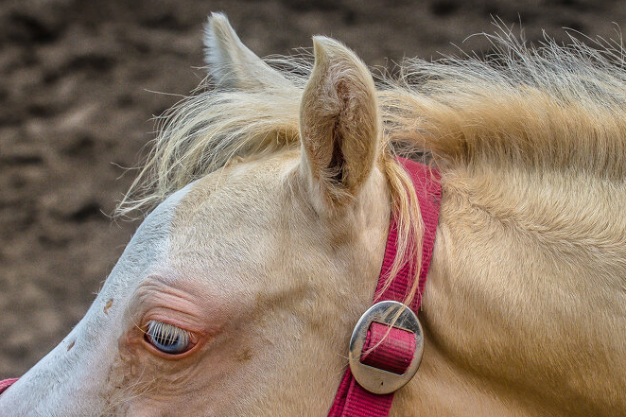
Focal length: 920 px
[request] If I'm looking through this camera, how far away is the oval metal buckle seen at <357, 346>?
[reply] Its depth is about 0.505m.
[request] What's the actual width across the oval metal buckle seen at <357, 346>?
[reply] Looks like 0.041m.
